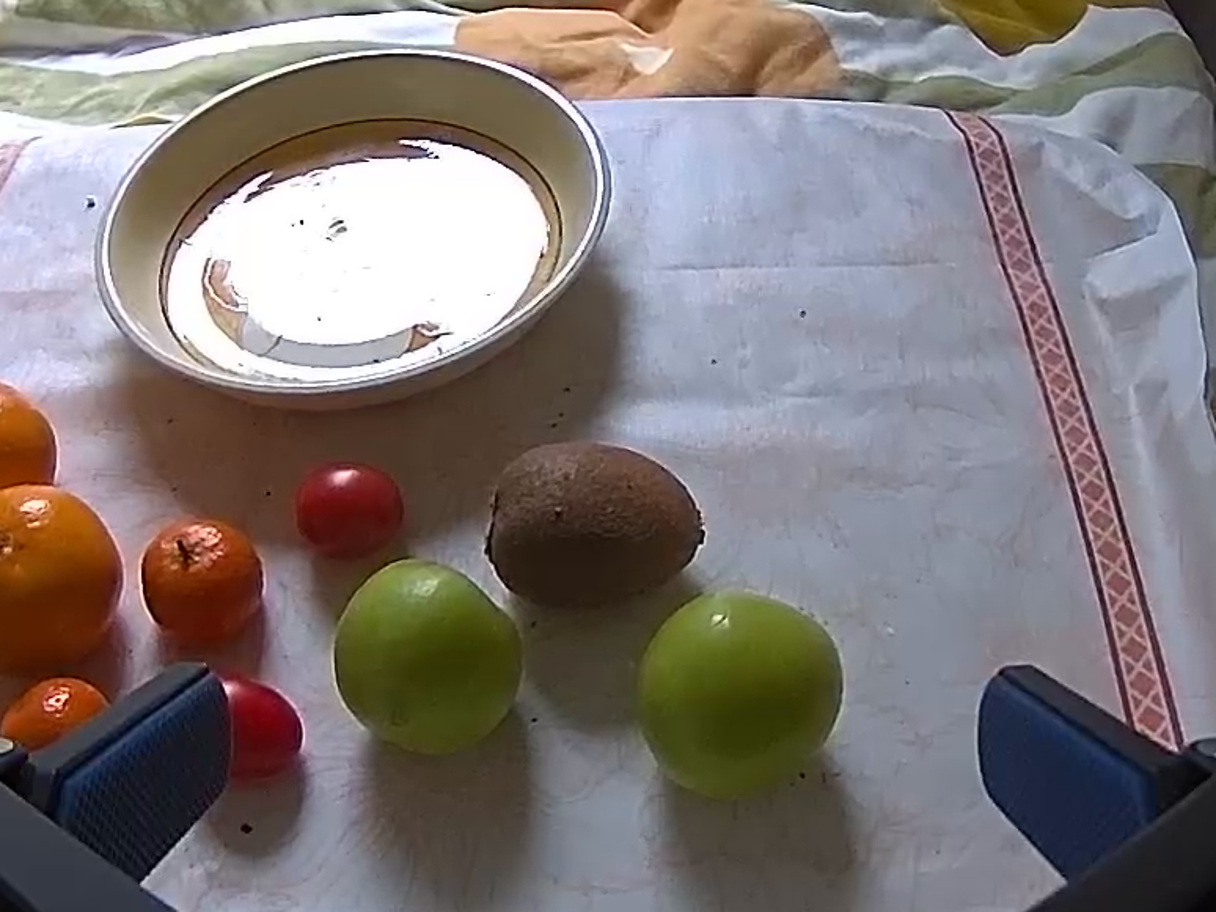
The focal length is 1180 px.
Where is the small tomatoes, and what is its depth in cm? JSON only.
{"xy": [347, 510], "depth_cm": 35.9}
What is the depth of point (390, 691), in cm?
30.0
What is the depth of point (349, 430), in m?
0.405
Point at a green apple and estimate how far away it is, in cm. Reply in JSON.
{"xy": [740, 691], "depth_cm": 28.9}
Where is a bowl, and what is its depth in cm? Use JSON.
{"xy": [132, 219], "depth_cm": 44.3}
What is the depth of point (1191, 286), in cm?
39.0
